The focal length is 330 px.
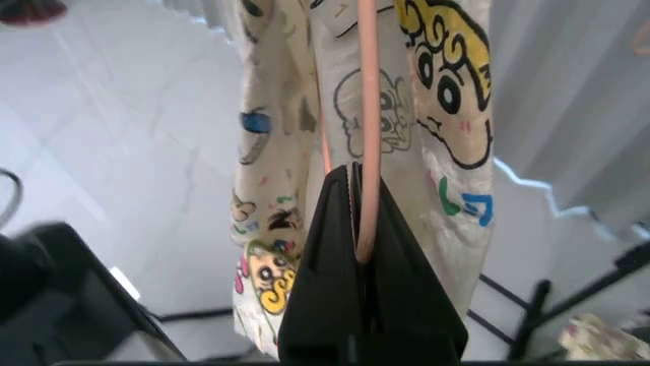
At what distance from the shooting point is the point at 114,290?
14.37 inches

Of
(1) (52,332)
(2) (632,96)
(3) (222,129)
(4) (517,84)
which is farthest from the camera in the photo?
(3) (222,129)

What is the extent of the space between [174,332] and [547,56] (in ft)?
4.805

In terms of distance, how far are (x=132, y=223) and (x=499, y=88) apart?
4.786 ft

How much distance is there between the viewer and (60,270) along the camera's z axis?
1.211ft

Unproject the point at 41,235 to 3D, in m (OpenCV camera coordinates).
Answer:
(-0.333, 0.063, 0.378)

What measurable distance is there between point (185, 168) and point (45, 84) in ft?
3.512

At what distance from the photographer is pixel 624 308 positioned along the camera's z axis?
3.491 feet

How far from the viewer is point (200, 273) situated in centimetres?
111.3

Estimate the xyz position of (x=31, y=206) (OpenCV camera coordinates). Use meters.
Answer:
(-1.141, 0.097, 1.258)

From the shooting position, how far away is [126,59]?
74.54 inches

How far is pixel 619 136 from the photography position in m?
1.029

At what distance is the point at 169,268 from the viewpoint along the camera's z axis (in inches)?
44.19

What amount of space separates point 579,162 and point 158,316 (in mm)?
1533

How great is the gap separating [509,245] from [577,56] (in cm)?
66.0

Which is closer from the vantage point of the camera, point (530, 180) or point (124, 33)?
point (530, 180)

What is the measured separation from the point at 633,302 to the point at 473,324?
557 mm

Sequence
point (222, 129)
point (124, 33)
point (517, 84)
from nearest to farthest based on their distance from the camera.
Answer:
point (517, 84) → point (222, 129) → point (124, 33)

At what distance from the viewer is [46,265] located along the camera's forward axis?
0.365m

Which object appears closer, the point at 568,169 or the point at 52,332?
the point at 52,332

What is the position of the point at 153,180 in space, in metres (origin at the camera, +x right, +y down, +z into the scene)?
(-0.707, -0.007, 1.354)

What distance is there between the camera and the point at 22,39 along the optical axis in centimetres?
200.7

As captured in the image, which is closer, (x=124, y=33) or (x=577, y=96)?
(x=577, y=96)
